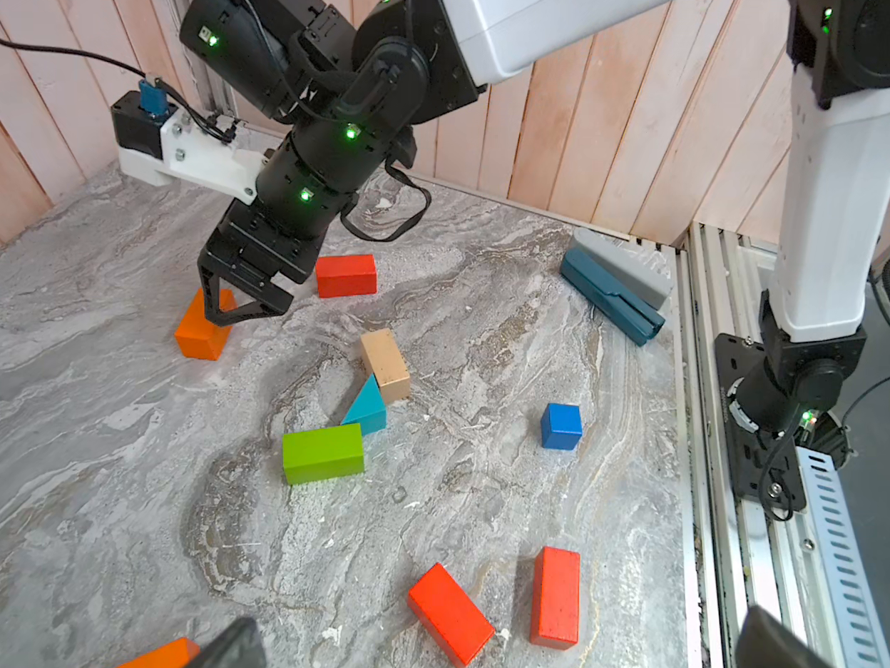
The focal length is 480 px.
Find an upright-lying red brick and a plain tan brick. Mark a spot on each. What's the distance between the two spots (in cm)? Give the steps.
Upright-lying red brick: at (556, 596), depth ≈ 34.6 cm
Plain tan brick: at (385, 365), depth ≈ 43.7 cm
Difference across the image ≈ 21.3 cm
Depth difference = 43.7 − 34.6 = 9.1 cm
Total distance = √(difference across the image² + depth difference²) = √(21.3² + 9.1²) = 23.2 cm
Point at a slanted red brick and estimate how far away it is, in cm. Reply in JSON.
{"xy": [449, 614], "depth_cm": 32.7}
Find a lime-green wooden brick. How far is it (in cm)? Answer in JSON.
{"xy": [321, 454], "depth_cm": 37.4}
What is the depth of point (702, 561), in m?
0.415
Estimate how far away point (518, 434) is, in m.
0.452
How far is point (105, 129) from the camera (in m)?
0.555
